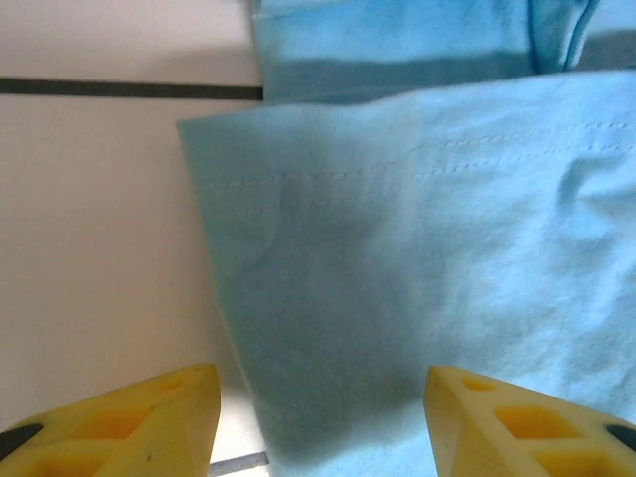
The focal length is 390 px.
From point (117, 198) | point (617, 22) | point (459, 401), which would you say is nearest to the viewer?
point (459, 401)

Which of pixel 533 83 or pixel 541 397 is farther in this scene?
pixel 533 83

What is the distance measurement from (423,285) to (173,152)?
7.6cm

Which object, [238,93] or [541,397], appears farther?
[238,93]

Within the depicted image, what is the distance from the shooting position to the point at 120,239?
0.10 metres

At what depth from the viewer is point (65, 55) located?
92 mm

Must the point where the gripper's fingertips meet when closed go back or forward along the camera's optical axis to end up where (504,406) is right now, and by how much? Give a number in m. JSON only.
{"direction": "back", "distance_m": 0.023}

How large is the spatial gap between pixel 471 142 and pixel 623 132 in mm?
53

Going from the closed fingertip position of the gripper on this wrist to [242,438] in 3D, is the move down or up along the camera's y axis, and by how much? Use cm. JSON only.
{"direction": "down", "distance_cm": 2.0}

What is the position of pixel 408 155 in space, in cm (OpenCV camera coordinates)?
(2.5, -2.3, 10.6)

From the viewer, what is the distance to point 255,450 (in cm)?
10.8

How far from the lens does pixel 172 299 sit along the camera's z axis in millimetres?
101

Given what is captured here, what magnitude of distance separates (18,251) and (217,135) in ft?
0.18

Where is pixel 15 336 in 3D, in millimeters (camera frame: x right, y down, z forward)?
(-70, 22, 91)

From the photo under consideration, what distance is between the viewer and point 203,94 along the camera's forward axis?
0.334ft

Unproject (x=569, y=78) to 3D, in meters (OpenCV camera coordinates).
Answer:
(0.073, -0.047, 0.112)

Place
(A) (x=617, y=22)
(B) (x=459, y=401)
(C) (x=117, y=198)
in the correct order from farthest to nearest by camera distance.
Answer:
(A) (x=617, y=22) > (C) (x=117, y=198) > (B) (x=459, y=401)

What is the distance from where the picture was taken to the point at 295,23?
0.347 ft

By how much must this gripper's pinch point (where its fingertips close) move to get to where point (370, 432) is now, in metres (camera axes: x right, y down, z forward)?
(0.013, 0.017, 0.011)

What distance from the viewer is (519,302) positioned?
115 mm

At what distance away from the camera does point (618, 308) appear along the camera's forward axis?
4.74 inches

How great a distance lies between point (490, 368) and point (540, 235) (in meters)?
0.04

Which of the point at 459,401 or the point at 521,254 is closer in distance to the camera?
the point at 459,401

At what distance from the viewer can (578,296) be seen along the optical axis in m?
0.12

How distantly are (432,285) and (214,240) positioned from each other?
0.06m

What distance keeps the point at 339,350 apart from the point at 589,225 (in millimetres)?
86

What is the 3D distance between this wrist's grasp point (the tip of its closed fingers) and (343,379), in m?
0.01
